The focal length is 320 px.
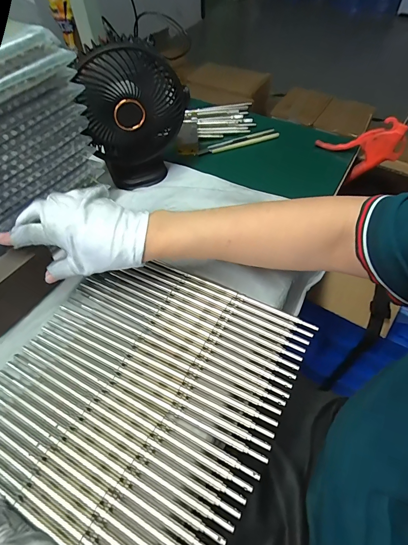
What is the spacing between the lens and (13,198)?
34.2cm

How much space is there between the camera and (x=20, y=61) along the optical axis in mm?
279

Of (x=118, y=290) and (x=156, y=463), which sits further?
(x=118, y=290)

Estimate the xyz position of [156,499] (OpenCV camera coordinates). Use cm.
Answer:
(-3.8, 18.2, 25.3)

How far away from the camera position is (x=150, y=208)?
0.47m

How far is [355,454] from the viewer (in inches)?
8.64

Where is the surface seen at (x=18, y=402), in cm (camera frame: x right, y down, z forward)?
(-18.1, 12.6, 30.6)

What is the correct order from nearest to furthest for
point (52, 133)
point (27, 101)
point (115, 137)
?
1. point (27, 101)
2. point (52, 133)
3. point (115, 137)

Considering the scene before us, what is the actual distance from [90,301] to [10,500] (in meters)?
0.19

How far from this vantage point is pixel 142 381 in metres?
0.31

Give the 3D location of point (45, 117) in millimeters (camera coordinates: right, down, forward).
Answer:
(-164, -161, 326)

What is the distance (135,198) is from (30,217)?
0.576 ft

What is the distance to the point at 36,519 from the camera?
24.7cm

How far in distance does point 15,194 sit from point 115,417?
0.26m

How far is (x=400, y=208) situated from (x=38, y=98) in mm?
352

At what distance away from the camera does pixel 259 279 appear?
0.37m

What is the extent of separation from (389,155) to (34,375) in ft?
1.84

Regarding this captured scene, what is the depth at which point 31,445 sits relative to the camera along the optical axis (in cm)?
28.1

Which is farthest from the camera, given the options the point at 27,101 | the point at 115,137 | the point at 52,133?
the point at 115,137

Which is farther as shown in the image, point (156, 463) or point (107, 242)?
point (107, 242)

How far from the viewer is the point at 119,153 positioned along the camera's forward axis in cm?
46.7

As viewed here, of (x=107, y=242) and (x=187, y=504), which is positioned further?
(x=107, y=242)

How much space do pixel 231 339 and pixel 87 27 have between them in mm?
537
